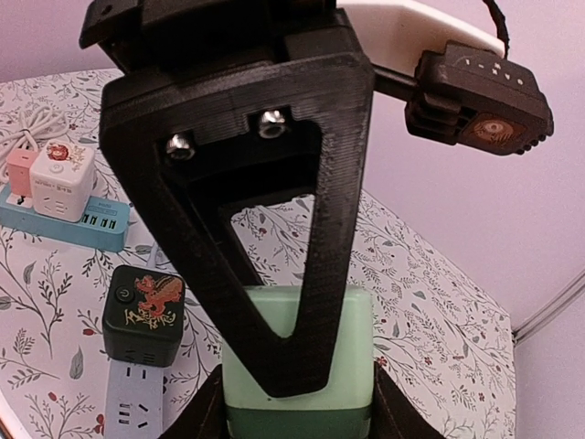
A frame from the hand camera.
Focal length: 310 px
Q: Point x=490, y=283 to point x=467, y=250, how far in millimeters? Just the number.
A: 106
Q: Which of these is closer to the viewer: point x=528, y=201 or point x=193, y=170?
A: point x=193, y=170
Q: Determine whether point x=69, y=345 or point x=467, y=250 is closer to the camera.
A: point x=69, y=345
